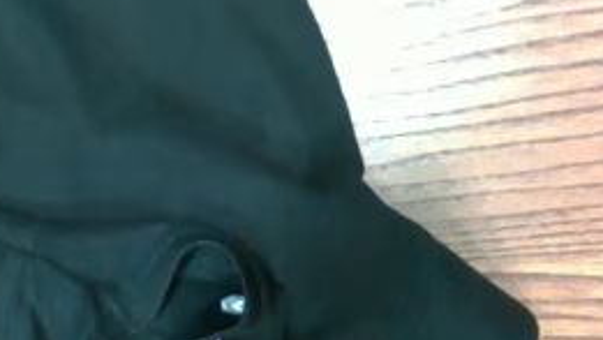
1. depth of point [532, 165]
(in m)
0.348 m
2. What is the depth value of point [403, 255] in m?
0.325 m
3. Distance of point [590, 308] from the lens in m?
0.348 m
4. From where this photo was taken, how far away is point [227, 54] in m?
0.346 m
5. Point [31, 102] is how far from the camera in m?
0.347 m
